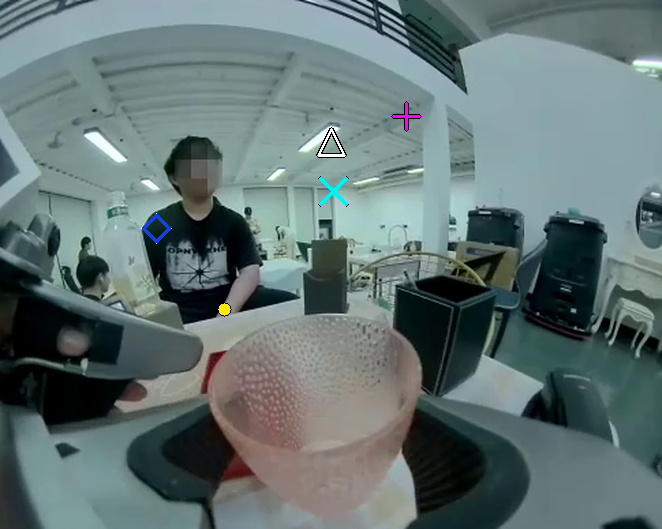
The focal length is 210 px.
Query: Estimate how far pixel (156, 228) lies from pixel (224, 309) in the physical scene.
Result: About 43 centimetres, straight-line.
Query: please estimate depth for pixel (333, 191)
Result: Its depth is about 509 centimetres.
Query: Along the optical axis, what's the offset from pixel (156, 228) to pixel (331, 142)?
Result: It's 313 centimetres deeper.
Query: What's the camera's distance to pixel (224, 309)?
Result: Approximately 71 centimetres.
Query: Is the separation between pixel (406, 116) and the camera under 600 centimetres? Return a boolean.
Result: true
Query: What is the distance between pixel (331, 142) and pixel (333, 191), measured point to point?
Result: Around 141 centimetres.
